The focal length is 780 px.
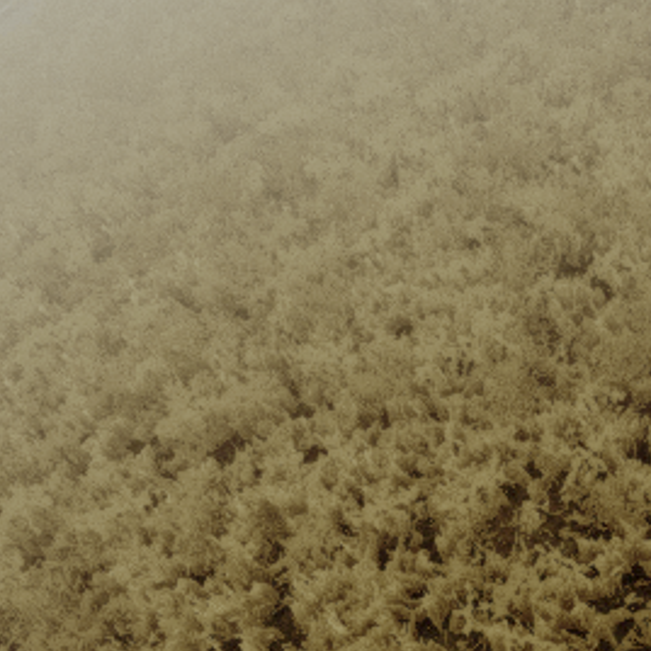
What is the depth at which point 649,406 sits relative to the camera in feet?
19.4

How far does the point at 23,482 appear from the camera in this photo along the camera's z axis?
7669mm

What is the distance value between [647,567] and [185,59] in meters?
11.3

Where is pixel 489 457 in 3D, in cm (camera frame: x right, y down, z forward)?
(131, 103, 603)

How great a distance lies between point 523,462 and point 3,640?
4.42 metres

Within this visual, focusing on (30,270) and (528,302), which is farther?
(30,270)

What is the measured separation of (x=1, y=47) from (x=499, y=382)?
1358cm

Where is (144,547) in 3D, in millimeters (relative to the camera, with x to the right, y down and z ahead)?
(-1359, 1722, 6381)

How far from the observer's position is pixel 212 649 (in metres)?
5.99

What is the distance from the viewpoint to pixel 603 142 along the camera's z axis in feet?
25.9

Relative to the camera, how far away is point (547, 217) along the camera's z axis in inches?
272

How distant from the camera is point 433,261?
25.3ft

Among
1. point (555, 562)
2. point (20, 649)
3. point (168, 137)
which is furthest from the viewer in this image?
point (168, 137)

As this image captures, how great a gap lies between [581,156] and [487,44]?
2932 mm

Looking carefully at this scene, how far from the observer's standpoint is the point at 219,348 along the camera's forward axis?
25.5 feet

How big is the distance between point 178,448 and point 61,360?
209cm

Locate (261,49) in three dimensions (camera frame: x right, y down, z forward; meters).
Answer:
(-0.97, -4.47, 12.66)

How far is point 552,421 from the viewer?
18.9 feet

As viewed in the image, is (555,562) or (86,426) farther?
(86,426)

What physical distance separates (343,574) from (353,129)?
5.64 m

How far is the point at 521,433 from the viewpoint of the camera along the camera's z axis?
6070 mm

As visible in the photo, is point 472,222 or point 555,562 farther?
point 472,222

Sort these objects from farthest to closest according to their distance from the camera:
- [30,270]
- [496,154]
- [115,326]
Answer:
[30,270] > [115,326] > [496,154]
